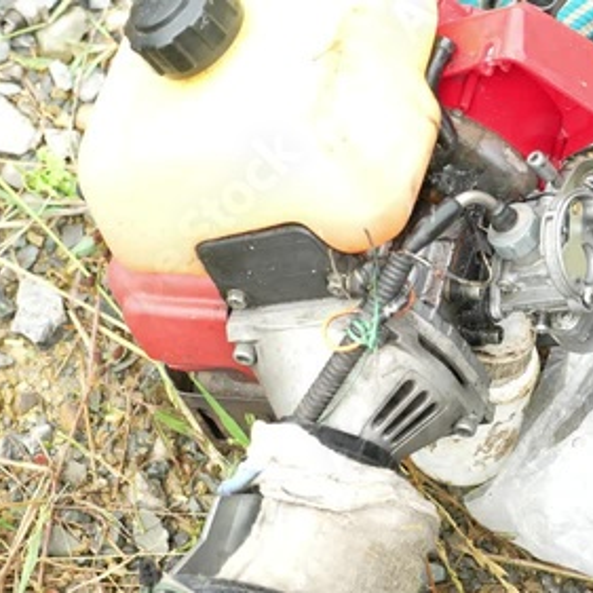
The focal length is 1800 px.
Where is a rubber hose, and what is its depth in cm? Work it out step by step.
Position in the image: (372, 315)
Edges: (298, 423), (452, 199)
Span in pixels = √((452 − 298)² + (423 − 199)²) = 272 px
Actual span ≈ 14.2 cm
Distance = focal length × actual span / span in pixels = 1800 × 14.2 / 272 = 94.0 cm
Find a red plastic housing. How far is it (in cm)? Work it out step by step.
Position in the image: (176, 317)
Edges: (108, 269), (247, 372)
Span in pixels = √((247 − 108)² + (372 − 269)²) = 173 px
Actual span ≈ 9.8 cm
Distance = focal length × actual span / span in pixels = 1800 × 9.8 / 173 = 102.0 cm
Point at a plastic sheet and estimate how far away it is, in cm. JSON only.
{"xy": [589, 393], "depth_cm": 121.0}
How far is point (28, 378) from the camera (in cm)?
126.4
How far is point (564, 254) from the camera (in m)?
0.97
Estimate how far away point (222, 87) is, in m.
0.93
